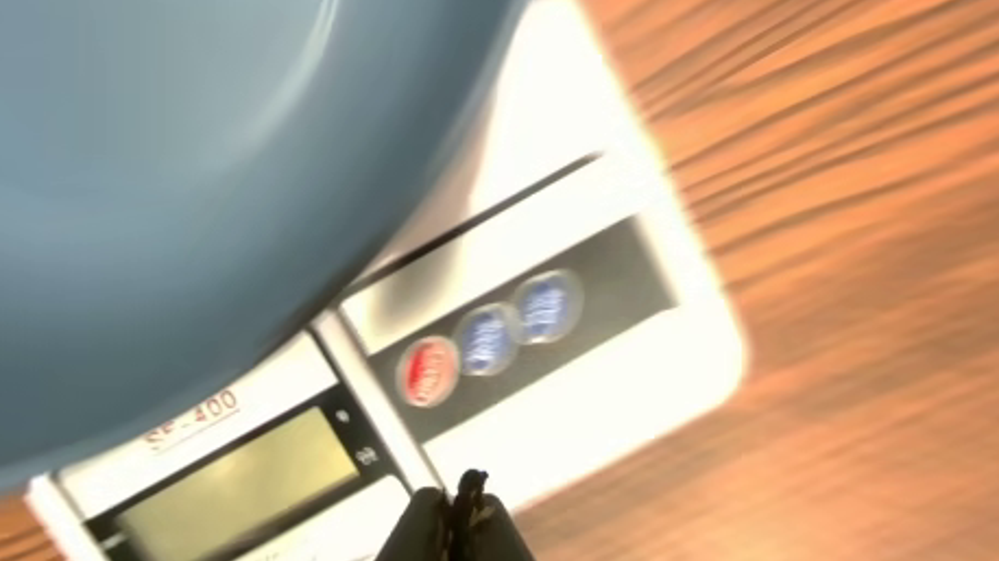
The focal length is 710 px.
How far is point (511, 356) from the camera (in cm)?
15.4
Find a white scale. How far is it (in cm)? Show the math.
Location: (528, 341)
Opposite edges: (41, 521), (666, 181)
Size in pixels = sqrt((666 - 41)**2 + (521 - 181)**2) = 711 px
Real size ~ 15.4 cm
Distance from the camera = focal length * real size / size in pixels = 710 * 15.4 / 711 = 15.4 cm
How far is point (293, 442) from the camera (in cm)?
15.4
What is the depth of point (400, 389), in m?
0.154
